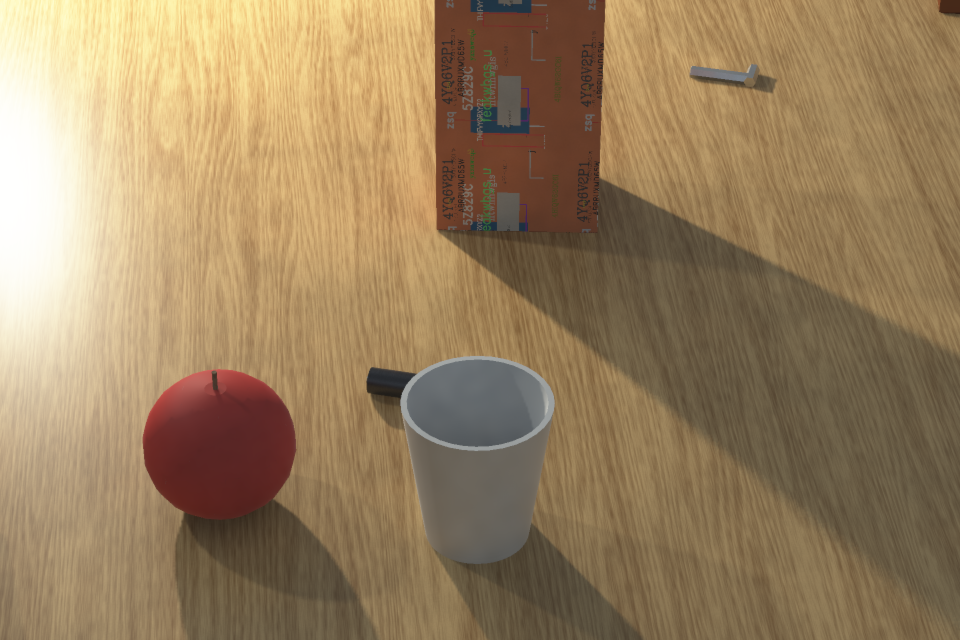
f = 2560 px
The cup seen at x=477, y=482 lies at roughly 1.22 metres from the camera.
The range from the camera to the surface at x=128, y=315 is 1.43 metres.
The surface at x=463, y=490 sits 1.22 metres from the camera.
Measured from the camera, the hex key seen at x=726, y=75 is 1.63 metres away.
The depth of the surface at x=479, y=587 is 1.25 metres.
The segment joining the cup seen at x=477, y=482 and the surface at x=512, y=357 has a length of 0.19 metres.
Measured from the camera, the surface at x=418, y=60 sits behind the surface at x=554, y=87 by 0.22 metres.
